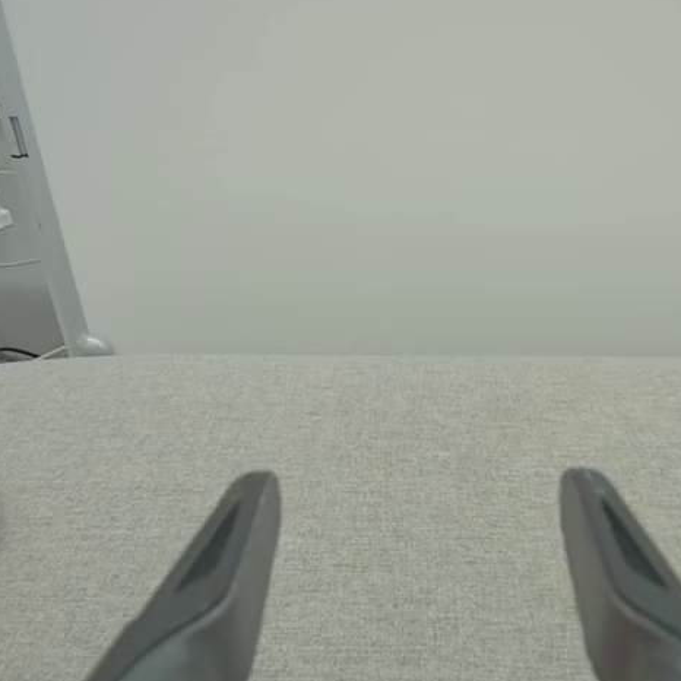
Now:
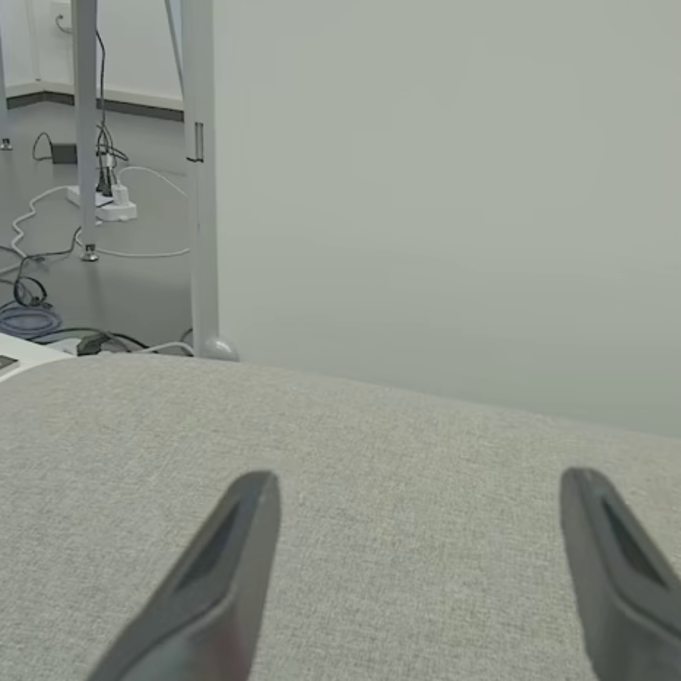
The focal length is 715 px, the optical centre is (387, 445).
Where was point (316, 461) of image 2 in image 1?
[157, 438]
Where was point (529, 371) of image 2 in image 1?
[400, 313]
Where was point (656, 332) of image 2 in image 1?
[512, 253]
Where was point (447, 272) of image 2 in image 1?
[299, 228]
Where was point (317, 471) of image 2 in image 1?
[159, 448]
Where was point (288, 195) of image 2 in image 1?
[123, 176]
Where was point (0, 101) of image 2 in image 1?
out of view
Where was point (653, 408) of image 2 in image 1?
[525, 328]
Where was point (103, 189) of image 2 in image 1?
out of view
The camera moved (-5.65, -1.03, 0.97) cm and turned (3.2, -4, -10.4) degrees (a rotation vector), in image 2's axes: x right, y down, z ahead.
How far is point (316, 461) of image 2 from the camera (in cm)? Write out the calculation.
Same point in image 1: (157, 438)
Lens distortion: small
With the camera's turn undone = (157, 438) rotated by (-3.2, 4, 10.4) degrees = (212, 441)
Disparity in x = 212 - 316 = -104 px
Pixels from centre = 212 - 387 = -175 px
Depth = (focal length · move right - pixels from centre · move ahead) / disparity = (715 · (-5.65) - (-175) · 0.97) / (-104) = (-4039.75 - (-169.75)) / (-104) = -3870 / (-104) = 37.2 cm
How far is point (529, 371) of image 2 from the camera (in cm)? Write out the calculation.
Same point in image 1: (400, 313)
Lens distortion: small
With the camera's turn undone = (400, 313) rotated by (-3.2, 4, 10.4) degrees = (469, 362)
Disparity in x = 469 - 529 = -60 px
Pixels from centre = 469 - 387 = 82 px
Depth = (focal length · move right - pixels from centre · move ahead) / disparity = (715 · (-5.65) - 82 · 0.97) / (-60) = (-4039.75 - 79.54) / (-60) = -4119.29 / (-60) = 68.7 cm
